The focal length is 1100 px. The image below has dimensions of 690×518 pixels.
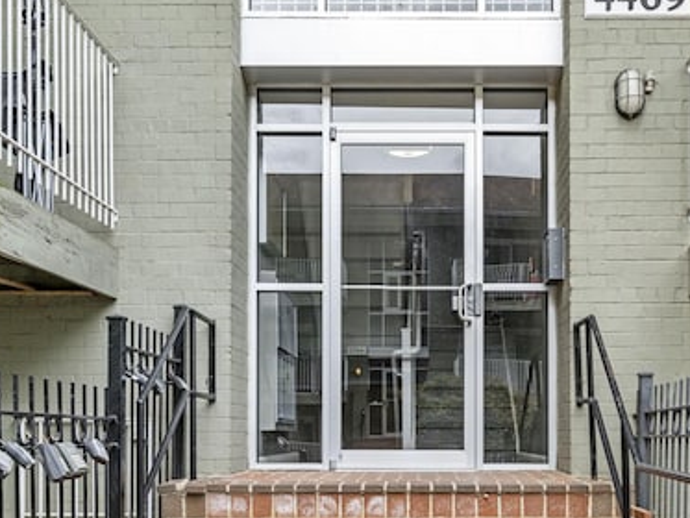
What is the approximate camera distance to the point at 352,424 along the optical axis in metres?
6.45

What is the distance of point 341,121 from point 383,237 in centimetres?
74

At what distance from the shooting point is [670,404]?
4676mm

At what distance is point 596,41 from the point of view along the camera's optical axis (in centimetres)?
601

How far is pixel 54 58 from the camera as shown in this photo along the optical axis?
5.42 meters

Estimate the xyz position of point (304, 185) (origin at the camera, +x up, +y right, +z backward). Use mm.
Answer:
(436, -241, -6626)

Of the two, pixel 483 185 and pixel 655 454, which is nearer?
pixel 655 454

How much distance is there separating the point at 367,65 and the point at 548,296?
1700 mm

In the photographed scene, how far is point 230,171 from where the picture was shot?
6090 mm

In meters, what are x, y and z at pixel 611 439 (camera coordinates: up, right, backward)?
(-0.96, 1.42, -5.77)

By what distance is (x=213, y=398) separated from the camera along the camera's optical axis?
585 cm

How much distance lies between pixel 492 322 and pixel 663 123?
1503 mm

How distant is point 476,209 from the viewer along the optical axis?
6511 mm

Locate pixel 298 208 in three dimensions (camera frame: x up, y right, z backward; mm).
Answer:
(303, -275, -6624)

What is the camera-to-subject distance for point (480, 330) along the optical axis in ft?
21.1

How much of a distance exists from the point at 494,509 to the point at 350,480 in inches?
29.8

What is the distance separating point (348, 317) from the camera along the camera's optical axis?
21.3 ft

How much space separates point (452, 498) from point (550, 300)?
1.71m

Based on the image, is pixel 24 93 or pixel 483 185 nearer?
pixel 24 93

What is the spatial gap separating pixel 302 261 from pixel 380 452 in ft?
3.99
